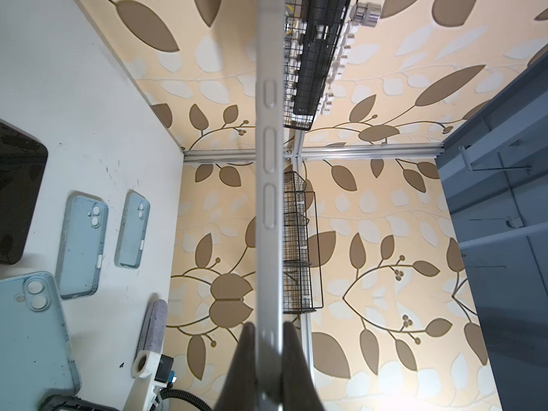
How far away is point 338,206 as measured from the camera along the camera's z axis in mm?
812

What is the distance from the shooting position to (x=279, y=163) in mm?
71

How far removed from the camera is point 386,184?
83.8cm

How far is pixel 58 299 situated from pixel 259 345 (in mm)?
343

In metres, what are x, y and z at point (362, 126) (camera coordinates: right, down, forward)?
(0.288, -0.240, 0.754)

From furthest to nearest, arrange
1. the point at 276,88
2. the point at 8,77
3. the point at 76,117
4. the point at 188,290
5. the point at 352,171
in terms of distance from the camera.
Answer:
the point at 352,171 → the point at 188,290 → the point at 76,117 → the point at 8,77 → the point at 276,88

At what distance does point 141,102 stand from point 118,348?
0.51 meters

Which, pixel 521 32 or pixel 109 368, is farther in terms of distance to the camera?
pixel 521 32

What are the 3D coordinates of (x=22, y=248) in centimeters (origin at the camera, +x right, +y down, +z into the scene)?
(-30.9, 4.9, 27.5)

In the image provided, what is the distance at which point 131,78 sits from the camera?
53.9 centimetres

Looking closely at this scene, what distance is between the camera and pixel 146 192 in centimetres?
56.2

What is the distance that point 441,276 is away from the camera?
74.0 cm

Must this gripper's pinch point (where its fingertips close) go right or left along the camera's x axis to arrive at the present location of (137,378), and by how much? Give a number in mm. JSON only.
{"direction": "left", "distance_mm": 194}

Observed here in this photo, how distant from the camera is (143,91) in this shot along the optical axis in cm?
58.7

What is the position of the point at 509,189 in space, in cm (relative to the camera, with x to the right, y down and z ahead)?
(256.6, -16.3, 253.8)

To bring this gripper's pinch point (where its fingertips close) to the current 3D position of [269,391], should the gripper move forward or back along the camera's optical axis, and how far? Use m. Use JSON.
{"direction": "back", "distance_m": 0.023}

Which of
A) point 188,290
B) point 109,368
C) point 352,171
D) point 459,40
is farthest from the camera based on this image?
point 352,171

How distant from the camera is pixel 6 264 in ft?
0.85

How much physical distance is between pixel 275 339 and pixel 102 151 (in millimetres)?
493

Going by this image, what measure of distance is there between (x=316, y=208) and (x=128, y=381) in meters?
0.66

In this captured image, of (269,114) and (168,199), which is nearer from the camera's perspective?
(269,114)

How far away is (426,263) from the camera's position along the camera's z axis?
75.2 cm

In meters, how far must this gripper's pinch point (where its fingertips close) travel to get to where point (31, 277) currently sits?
0.33

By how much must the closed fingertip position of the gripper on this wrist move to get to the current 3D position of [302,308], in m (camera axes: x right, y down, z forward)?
(0.084, 0.223, 0.561)

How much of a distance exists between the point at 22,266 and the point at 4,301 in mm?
58

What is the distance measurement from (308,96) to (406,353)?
2.367ft

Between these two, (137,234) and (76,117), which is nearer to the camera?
(76,117)
